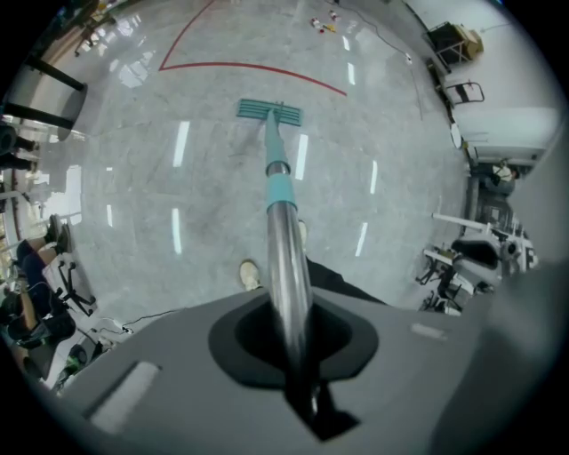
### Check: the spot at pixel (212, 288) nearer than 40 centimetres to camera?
no

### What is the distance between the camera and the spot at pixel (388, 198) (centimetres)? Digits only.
84.1

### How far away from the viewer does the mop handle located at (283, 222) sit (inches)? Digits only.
3.8

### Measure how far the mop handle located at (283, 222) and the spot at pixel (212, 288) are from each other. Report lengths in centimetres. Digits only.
81.4

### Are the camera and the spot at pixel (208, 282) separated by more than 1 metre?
no

